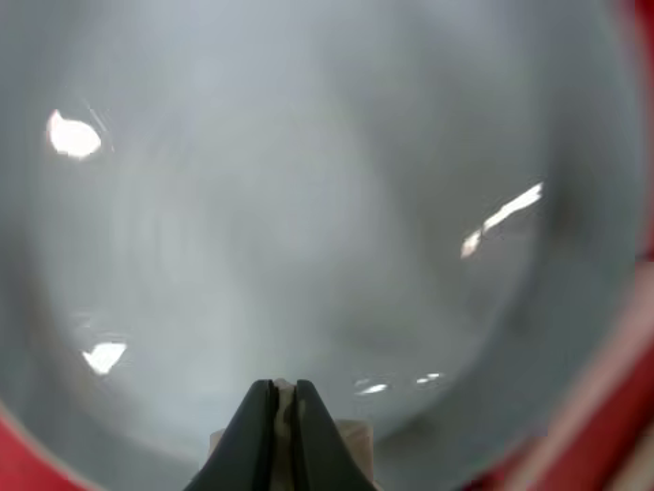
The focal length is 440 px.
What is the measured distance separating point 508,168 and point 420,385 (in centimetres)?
7.6

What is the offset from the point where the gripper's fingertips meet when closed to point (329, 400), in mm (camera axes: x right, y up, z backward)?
(10, -17, -53)

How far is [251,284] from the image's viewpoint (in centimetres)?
12.9

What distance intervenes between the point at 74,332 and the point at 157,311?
23 millimetres

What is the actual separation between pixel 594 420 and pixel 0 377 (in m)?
0.20

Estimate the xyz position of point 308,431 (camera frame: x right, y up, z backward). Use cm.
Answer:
(-0.3, -2.9, -6.9)

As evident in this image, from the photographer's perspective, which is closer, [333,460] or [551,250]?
[333,460]

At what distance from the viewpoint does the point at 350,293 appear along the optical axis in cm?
13.7

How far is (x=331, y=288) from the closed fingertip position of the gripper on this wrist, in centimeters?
4.7

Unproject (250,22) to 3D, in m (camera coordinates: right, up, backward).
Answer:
(-0.018, 0.052, -0.103)

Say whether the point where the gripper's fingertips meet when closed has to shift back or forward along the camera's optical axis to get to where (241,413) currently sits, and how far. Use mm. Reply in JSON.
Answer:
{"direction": "back", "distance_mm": 19}

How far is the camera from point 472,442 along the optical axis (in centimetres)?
14.5

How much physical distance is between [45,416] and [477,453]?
130 mm

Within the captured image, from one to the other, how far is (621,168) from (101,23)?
13.9cm

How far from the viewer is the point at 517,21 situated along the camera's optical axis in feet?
0.39

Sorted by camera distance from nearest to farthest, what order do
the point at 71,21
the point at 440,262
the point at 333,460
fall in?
the point at 333,460 < the point at 71,21 < the point at 440,262

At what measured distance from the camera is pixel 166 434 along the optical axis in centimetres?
13.6

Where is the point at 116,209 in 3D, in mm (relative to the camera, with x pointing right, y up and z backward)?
(-55, 9, -110)

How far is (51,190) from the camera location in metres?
0.10

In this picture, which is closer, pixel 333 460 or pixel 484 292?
pixel 333 460

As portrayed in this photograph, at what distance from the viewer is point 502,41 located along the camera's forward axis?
0.392 ft

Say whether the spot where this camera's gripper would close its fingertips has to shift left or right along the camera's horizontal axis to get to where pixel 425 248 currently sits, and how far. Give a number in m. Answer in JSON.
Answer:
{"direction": "right", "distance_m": 0.039}

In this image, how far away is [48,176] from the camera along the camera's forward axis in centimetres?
10.2

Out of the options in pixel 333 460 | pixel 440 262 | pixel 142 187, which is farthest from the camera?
pixel 440 262

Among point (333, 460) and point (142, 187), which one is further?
point (142, 187)

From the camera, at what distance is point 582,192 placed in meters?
0.13

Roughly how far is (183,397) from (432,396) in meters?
0.08
